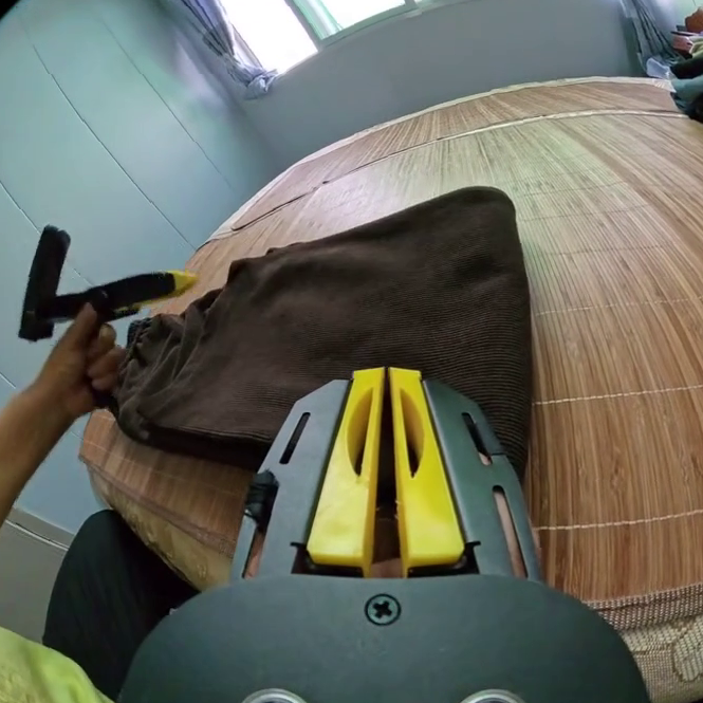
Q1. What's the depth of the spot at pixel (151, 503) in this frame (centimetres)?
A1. It's 31.6 centimetres away.

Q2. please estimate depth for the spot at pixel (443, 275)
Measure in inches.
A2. Roughly 9.5 inches.

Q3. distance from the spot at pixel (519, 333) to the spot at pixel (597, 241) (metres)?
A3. Close to 0.173 metres.

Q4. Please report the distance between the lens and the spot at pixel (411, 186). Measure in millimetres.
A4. The depth is 504 millimetres.

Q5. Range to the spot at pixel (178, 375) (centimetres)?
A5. About 42.4 centimetres from the camera.

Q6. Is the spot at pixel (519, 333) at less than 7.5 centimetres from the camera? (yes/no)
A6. No.

